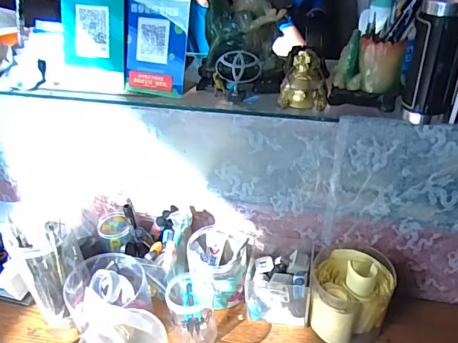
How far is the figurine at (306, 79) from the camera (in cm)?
65.9
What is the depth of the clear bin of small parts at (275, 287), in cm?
77.4
